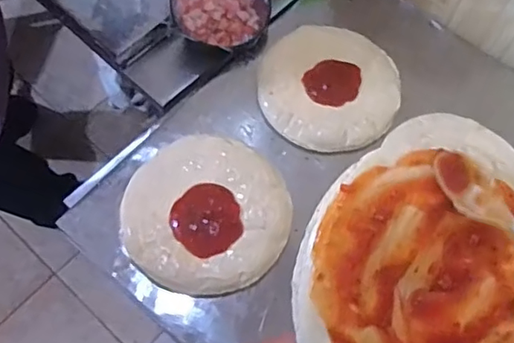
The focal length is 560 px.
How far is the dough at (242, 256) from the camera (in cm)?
68.9
